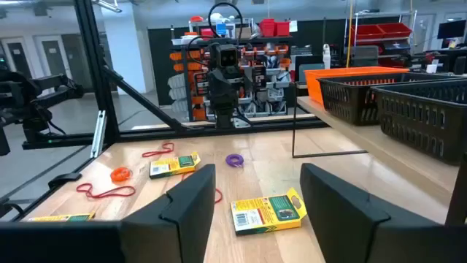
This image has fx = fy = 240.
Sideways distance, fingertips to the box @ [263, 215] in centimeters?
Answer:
right 3 cm
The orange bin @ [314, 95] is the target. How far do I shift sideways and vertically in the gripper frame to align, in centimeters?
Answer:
right 15 cm, then down 4 cm
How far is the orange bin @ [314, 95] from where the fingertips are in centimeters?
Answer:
roughly 40 cm
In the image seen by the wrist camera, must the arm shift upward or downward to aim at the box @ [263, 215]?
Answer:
down
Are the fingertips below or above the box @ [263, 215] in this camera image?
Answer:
above
